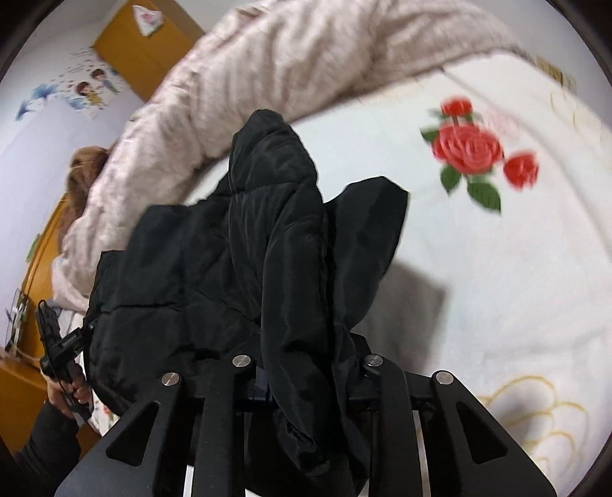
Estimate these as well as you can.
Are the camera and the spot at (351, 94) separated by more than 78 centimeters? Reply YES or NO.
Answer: NO
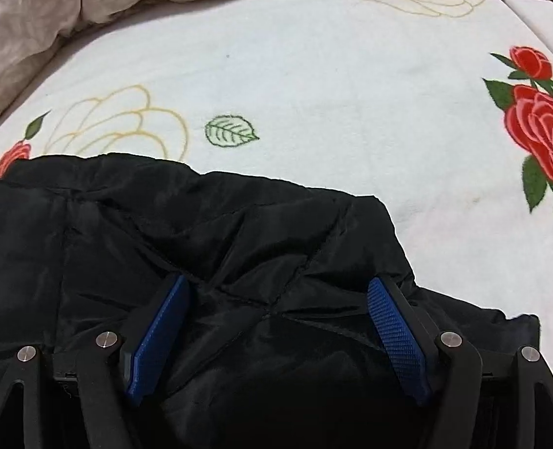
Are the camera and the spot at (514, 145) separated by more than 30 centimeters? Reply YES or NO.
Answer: NO
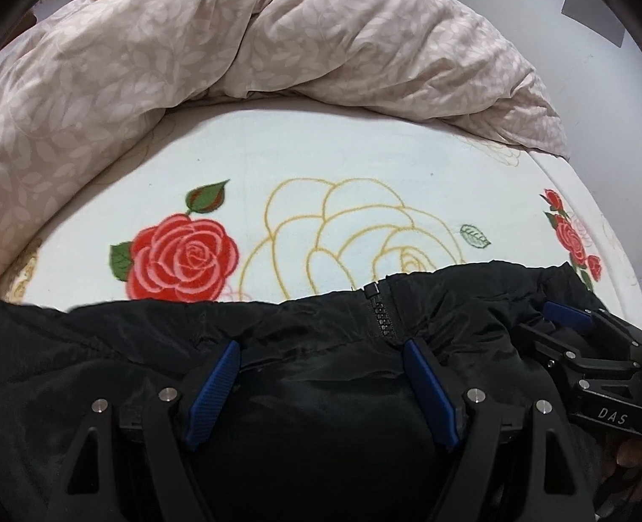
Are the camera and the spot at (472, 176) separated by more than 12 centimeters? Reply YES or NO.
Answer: YES
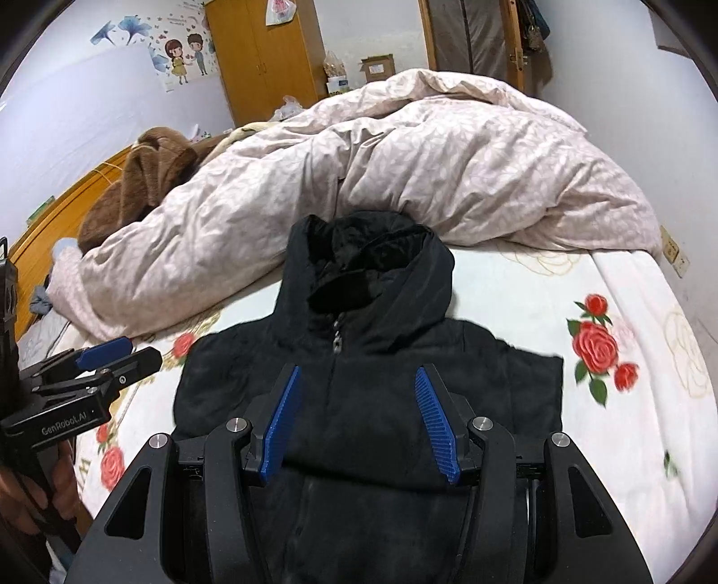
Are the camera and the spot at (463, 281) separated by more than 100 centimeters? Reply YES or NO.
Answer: NO
